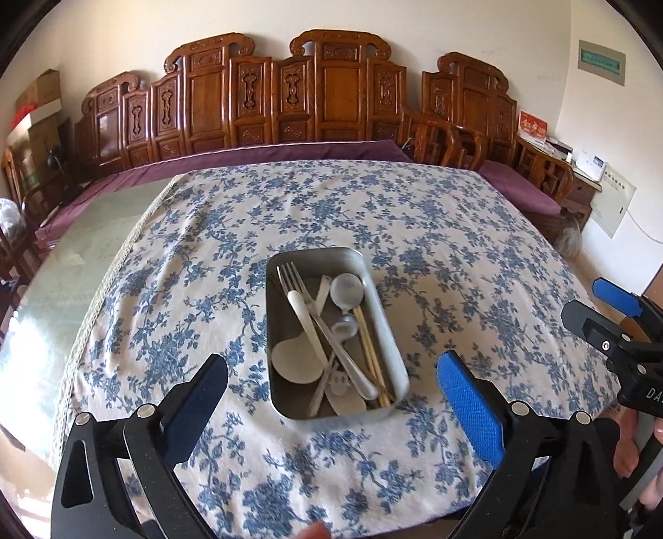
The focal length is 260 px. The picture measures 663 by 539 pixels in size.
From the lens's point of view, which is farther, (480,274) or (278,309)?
(480,274)

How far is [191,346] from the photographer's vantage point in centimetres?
28.1

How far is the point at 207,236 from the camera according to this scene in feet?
1.436

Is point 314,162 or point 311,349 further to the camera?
point 314,162

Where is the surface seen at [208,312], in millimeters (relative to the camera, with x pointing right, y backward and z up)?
(-165, -320, -56)

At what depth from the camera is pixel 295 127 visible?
120.3 cm

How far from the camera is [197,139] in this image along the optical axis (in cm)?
115.7

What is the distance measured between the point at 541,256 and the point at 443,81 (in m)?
1.238

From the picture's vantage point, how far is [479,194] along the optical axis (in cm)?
63.7

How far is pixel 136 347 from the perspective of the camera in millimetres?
268

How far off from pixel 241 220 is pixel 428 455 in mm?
479

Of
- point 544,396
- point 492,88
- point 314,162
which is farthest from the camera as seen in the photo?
point 492,88

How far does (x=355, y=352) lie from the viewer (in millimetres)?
288

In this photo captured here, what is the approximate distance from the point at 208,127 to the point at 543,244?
1.509 meters

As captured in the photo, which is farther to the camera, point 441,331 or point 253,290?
point 253,290

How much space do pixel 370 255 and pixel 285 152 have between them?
35.22 inches

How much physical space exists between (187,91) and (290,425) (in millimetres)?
1554

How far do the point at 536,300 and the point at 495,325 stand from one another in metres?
0.132

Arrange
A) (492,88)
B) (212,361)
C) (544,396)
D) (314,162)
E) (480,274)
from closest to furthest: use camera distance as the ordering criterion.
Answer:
(212,361)
(544,396)
(480,274)
(314,162)
(492,88)

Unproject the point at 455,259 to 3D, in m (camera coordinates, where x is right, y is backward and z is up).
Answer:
(0.214, -0.419, 0.020)

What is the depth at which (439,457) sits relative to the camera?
0.196 meters

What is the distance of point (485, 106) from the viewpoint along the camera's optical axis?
1163 millimetres

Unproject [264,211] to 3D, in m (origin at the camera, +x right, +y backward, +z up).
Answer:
(-0.133, -0.501, 0.115)
